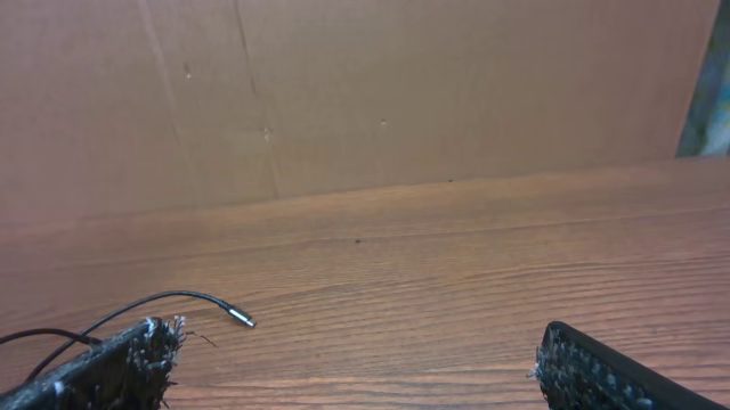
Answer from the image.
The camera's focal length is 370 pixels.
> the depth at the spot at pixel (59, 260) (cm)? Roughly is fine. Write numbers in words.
fifty-five centimetres
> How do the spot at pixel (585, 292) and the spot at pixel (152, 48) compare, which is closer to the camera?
the spot at pixel (585, 292)
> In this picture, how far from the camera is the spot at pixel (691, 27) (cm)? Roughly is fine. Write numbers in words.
fifty-one centimetres
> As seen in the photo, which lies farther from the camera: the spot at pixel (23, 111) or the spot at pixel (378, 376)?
the spot at pixel (23, 111)
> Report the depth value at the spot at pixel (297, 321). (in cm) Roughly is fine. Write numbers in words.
thirty-seven centimetres
